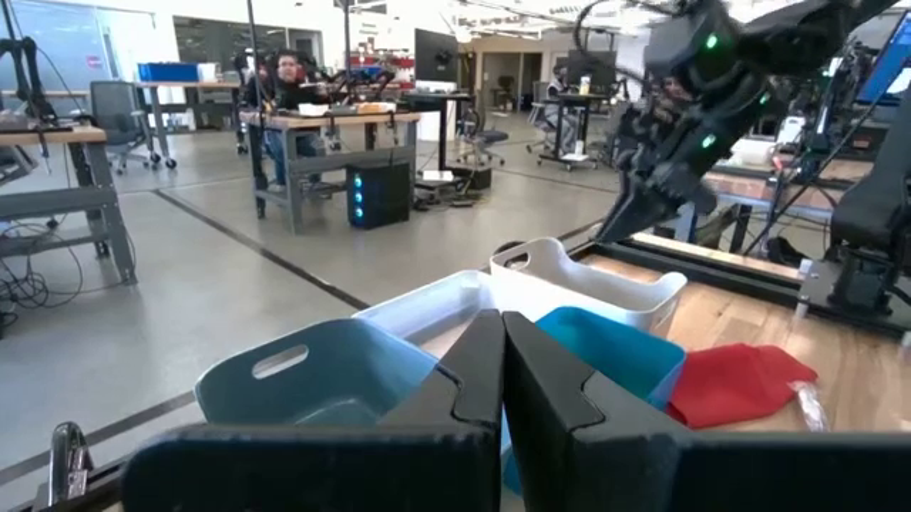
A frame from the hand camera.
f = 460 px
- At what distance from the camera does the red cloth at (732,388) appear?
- 44.9 centimetres.
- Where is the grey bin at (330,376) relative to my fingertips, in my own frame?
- 12.4 centimetres left; 17.9 centimetres down; 25.0 centimetres forward.
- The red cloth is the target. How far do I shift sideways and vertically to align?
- 25.8 centimetres right; 21.7 centimetres down.
